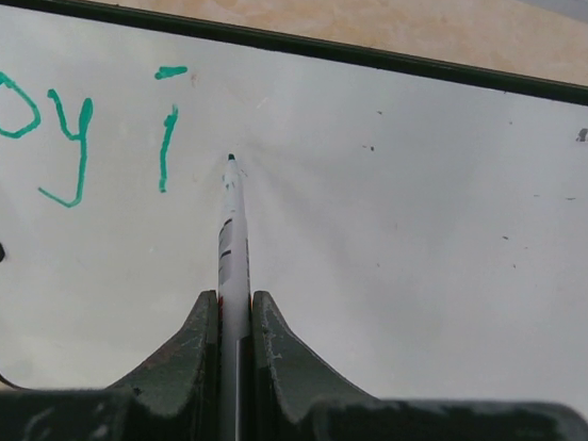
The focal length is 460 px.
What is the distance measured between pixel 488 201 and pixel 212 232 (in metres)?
0.124

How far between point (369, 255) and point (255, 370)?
5.89 inches

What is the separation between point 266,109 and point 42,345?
0.236 meters

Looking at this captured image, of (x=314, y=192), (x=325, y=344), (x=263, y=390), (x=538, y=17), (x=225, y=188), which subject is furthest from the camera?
(x=538, y=17)

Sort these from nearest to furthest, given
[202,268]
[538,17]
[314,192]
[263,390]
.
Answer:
1. [263,390]
2. [314,192]
3. [202,268]
4. [538,17]

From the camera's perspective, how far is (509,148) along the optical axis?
0.619ft

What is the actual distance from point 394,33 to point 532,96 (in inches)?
11.20

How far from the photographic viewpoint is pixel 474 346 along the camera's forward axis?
0.259 m

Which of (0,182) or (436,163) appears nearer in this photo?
(436,163)

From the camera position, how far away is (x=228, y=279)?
0.136 meters

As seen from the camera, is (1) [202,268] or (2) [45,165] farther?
(1) [202,268]

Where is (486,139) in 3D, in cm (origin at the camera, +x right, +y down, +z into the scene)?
(7.4, -3.2, 18.7)

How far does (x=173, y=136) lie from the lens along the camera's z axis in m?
0.195

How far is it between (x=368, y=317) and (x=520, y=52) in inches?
12.77

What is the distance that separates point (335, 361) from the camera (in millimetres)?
277

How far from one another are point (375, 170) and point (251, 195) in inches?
2.17

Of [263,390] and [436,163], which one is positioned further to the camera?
[436,163]

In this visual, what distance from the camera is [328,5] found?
431mm

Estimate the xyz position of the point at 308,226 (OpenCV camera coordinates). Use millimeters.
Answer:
(6, 3, 217)

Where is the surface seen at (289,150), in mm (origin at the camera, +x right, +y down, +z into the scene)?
(-2, -29, 195)

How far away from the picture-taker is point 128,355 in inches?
11.64

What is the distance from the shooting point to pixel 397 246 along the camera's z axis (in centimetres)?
22.0

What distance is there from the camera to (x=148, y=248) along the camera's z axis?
0.232m
